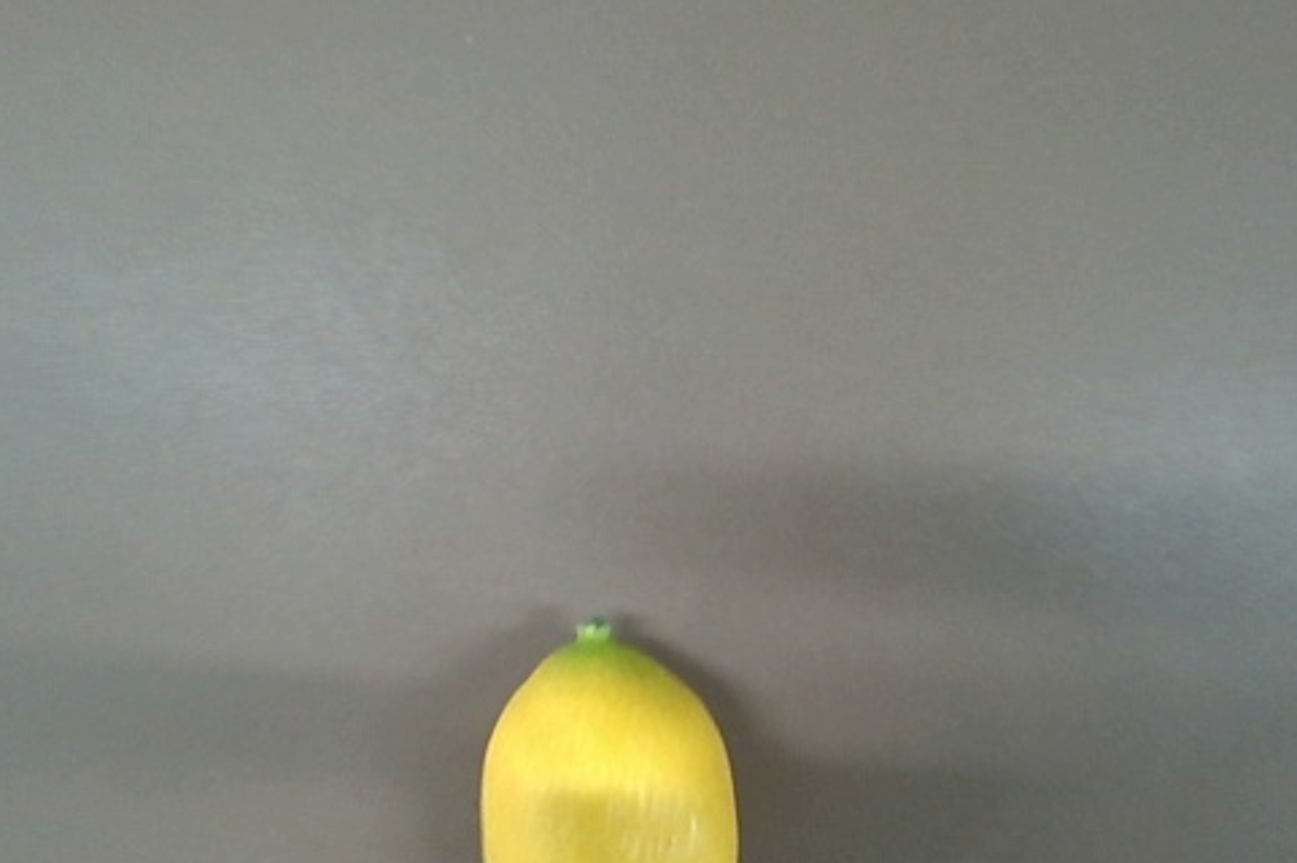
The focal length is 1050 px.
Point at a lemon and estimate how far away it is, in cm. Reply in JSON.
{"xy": [608, 815], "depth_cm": 23.3}
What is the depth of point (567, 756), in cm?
23.7
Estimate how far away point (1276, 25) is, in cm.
26.3
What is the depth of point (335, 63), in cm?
26.3
